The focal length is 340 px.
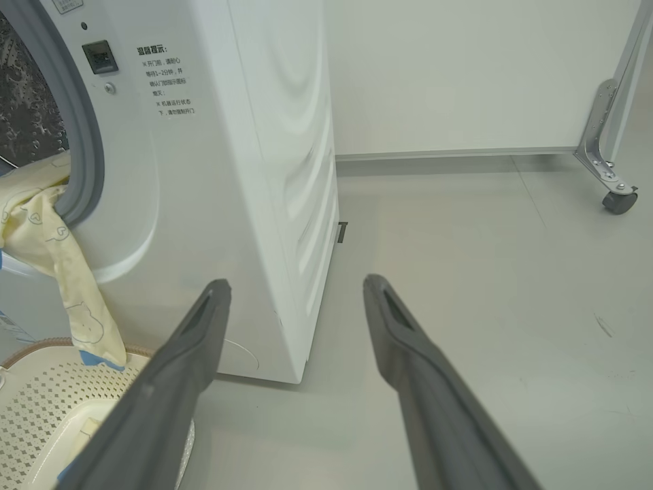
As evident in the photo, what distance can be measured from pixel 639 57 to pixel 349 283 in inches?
31.27

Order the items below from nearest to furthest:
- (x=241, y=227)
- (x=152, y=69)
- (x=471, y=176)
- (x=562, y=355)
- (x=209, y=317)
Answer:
(x=209, y=317), (x=152, y=69), (x=241, y=227), (x=562, y=355), (x=471, y=176)

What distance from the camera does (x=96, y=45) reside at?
226mm

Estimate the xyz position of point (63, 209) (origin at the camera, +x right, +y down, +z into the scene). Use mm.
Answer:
(-288, -38, 346)

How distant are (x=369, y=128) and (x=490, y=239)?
1.270ft

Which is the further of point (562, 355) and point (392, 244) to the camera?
point (392, 244)

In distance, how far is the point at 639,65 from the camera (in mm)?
759

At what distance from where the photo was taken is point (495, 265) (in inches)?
26.78

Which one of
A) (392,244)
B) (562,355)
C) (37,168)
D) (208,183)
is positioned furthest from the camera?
(392,244)

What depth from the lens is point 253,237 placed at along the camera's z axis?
309 millimetres

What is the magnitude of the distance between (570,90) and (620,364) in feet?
1.941

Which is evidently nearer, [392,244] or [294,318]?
[294,318]

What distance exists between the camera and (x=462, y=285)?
2.119 feet

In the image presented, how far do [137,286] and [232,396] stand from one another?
23.5cm

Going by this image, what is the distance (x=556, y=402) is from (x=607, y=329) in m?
0.170

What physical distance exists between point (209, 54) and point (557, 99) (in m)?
0.852

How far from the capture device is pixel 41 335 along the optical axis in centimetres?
55.5

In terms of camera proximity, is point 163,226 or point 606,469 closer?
point 163,226

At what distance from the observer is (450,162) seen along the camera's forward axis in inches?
39.21

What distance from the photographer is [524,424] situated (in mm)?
456

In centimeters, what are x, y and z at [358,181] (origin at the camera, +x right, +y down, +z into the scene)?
(8.8, -17.8, 96.4)

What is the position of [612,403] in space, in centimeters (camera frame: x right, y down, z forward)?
(38.0, 21.1, 46.6)

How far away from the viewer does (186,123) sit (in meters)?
0.241
